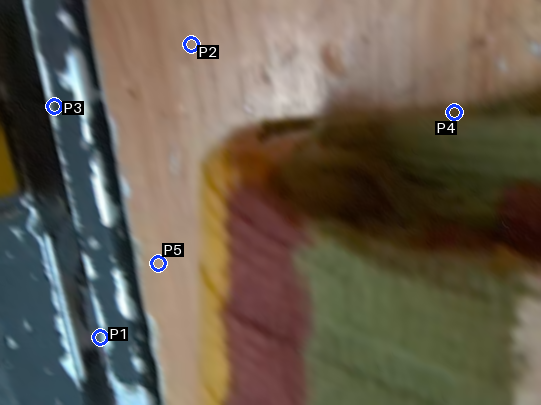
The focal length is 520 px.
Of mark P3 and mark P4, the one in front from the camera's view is mark P4.
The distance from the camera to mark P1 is 12 cm.
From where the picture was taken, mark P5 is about 11 cm away.
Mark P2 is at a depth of 9 cm.
